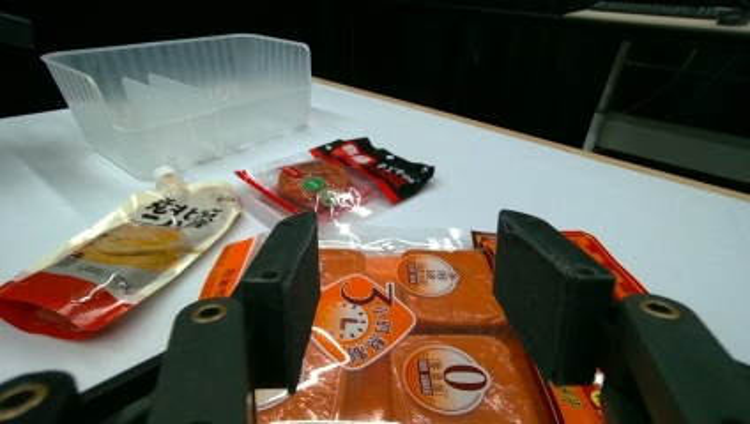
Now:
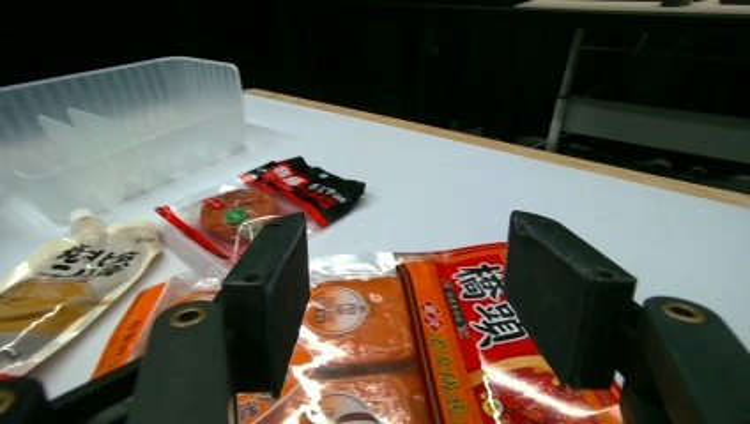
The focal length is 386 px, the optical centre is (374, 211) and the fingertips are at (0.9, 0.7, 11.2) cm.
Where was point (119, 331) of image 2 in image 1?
[212, 278]
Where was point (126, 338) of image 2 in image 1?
[223, 283]
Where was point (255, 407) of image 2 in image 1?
[363, 351]
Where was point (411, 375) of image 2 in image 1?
[509, 338]
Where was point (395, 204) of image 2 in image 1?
[463, 189]
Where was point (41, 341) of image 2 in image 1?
[148, 277]
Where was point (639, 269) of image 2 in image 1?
[713, 269]
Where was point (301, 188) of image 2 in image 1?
[370, 166]
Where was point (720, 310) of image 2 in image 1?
out of view
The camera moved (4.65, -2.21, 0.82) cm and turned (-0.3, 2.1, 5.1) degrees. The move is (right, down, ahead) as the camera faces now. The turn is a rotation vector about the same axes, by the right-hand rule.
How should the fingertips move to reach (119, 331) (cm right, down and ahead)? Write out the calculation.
In image 1: (212, 278)
Lens distortion: small
Corrected for the turn = (212, 278) rotated by (0.3, -2.1, -5.1) degrees = (202, 292)
Disparity in x = 202 - 119 = 83 px
Pixels from centre = 202 - 374 = -172 px
Depth = (focal length * move right - pixels from centre * move ahead) / disparity = (386 * 4.65 - (-172) * 0.82) / 83 = (1794.9 - (-141.04)) / 83 = 1935.94 / 83 = 23.3 cm
Right of the camera ≈ -15.6 cm
Down from the camera ≈ 7.3 cm
Offset = (right, down, depth) - fingertips = (-15.6, 7.3, 23.3) - (0.9, 0.7, 11.2) = (-16.5, 6.6, 12.1) cm
Between the fingers? no
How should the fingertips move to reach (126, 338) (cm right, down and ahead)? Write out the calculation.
In image 1: (223, 283)
Lens distortion: small
Corrected for the turn = (223, 283) rotated by (0.3, -2.1, -5.1) degrees = (214, 296)
Disparity in x = 214 - 126 = 88 px
Pixels from centre = 214 - 374 = -160 px
Depth = (focal length * move right - pixels from centre * move ahead) / disparity = (386 * 4.65 - (-160) * 0.82) / 88 = (1794.9 - (-131.2)) / 88 = 1926.1 / 88 = 21.9 cm
Right of the camera ≈ -14.3 cm
Down from the camera ≈ 7.2 cm
Offset = (right, down, depth) - fingertips = (-14.3, 7.2, 21.9) - (0.9, 0.7, 11.2) = (-15.2, 6.5, 10.7) cm
Between the fingers? no
